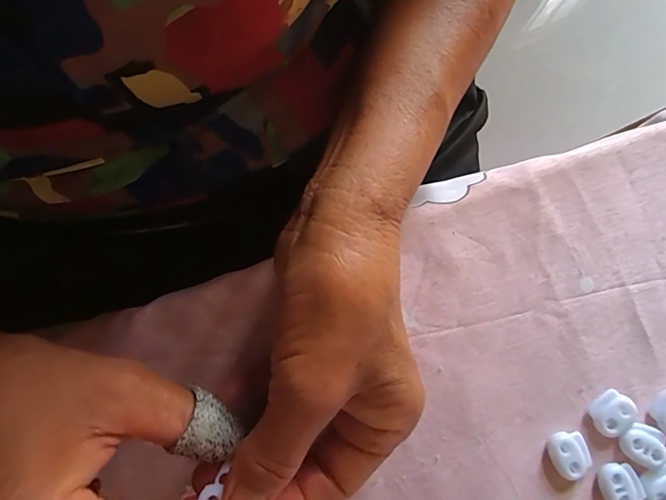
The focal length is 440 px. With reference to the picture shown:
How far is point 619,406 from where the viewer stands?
222mm

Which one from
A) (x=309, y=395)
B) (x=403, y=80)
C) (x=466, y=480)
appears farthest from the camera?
(x=466, y=480)

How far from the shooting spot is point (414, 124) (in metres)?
0.178

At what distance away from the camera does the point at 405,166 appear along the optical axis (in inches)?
6.65

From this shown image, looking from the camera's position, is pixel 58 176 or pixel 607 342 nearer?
pixel 58 176

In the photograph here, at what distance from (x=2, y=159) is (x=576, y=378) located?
290 mm

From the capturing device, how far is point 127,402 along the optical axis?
0.158 metres

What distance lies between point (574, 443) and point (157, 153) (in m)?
0.247

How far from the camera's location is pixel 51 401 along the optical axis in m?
0.144

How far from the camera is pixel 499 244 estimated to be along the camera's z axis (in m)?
0.240

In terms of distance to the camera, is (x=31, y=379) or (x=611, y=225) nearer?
(x=31, y=379)

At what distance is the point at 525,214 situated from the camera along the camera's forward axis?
24.2 cm

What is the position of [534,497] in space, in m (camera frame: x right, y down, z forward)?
(0.100, 0.123, 0.220)

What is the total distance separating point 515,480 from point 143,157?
240mm

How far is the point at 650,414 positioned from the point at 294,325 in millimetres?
198

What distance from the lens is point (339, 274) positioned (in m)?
0.149

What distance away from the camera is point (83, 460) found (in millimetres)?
140

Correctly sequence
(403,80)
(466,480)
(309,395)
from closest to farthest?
(309,395), (403,80), (466,480)

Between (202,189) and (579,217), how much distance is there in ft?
0.672

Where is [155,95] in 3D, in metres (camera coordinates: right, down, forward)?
(-0.067, -0.059, 0.164)

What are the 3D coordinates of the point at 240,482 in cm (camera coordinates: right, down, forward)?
(-3.4, 8.5, 15.9)

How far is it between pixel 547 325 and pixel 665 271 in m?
0.071

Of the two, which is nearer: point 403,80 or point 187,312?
point 403,80
